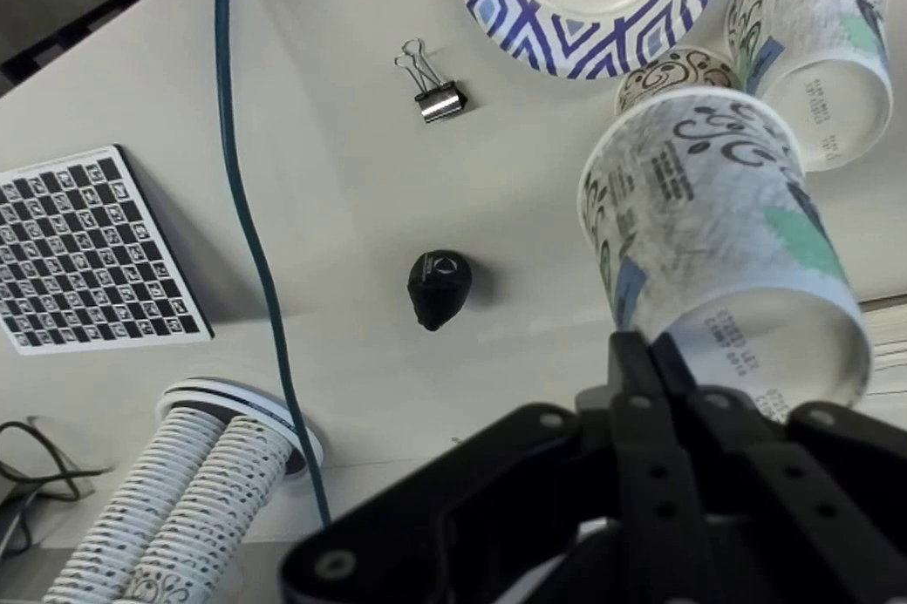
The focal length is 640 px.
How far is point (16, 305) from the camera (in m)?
0.690
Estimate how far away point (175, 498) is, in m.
0.754
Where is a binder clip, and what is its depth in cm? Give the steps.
Pixel: (442, 101)
Opposite edges: (409, 40), (449, 115)
Size in pixels = sqrt((449 - 409)^2 + (115 - 40)^2) = 85 px
Real size: about 5.6 cm
Distance from the camera = focal length * real size / size in pixels = 640 * 5.6 / 85 = 42.2 cm
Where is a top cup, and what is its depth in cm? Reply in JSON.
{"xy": [807, 34], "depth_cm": 29.7}
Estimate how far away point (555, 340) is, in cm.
63.6
